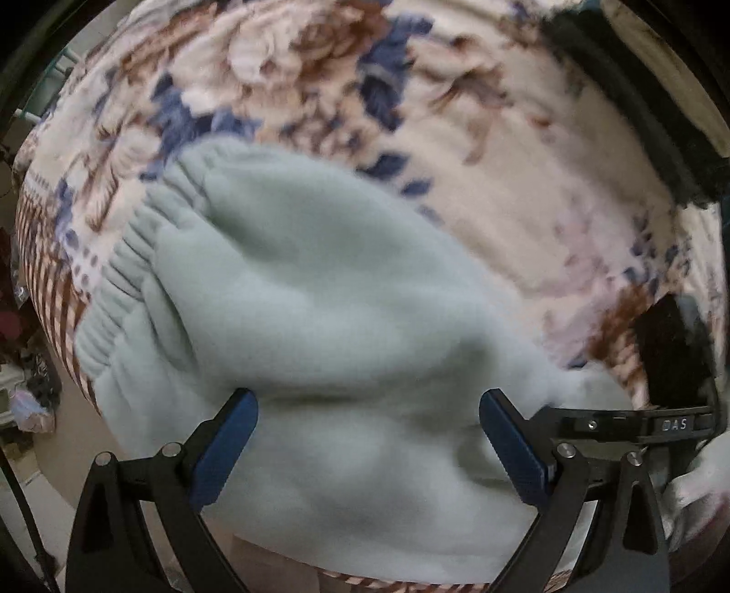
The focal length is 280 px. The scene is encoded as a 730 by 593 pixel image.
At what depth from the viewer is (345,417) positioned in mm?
150

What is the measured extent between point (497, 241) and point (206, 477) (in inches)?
7.85

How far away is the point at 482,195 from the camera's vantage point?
16.5 cm

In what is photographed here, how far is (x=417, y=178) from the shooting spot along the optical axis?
16.2 cm

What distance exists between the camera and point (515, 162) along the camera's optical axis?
163 millimetres

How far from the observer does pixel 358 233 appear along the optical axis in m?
0.135

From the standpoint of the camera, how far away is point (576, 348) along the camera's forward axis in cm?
18.2

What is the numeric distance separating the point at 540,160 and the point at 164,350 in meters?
0.301

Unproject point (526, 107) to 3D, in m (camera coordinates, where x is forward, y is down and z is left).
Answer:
(0.156, -0.174, -0.139)

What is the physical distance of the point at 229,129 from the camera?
153mm

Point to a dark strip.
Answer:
(639, 114)

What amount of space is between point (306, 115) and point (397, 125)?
0.210 ft

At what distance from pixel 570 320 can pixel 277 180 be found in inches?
9.07

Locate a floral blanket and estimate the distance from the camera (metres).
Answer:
(501, 182), 0.164 metres

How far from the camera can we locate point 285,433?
0.144 m

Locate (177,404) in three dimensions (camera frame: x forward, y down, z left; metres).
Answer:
(0.135, 0.057, 0.113)
